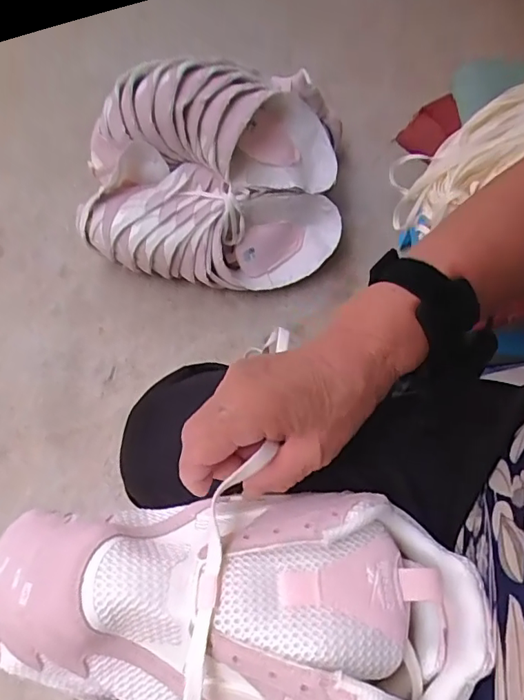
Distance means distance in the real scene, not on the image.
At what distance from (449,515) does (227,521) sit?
0.465ft

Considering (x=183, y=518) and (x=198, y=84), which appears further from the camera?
(x=198, y=84)

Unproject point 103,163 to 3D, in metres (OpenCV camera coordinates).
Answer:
(-0.260, -0.303, 0.842)

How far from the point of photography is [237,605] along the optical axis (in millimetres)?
250

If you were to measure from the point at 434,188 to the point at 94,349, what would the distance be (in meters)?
0.57

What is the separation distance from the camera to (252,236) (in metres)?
0.85

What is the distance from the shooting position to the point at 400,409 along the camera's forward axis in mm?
313

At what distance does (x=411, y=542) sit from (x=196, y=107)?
66.8 centimetres

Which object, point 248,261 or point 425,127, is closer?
point 425,127

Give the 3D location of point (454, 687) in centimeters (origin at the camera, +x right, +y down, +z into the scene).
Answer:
(9.3, 16.4, 25.1)

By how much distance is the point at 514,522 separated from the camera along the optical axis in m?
0.27

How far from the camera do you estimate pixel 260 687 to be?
24.1 cm

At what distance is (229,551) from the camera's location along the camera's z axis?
0.27 metres

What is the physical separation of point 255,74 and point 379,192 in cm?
28.6

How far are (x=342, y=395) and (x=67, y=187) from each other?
2.795ft

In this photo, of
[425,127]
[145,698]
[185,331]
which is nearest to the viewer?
[145,698]

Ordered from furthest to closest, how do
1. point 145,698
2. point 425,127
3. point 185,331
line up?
1. point 185,331
2. point 425,127
3. point 145,698

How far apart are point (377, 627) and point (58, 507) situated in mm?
602

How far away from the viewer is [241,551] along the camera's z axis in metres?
0.27

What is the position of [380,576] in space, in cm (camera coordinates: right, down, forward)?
(6.0, 11.4, 26.0)

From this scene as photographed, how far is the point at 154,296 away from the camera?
89.3 centimetres

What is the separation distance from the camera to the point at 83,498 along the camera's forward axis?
29.21 inches
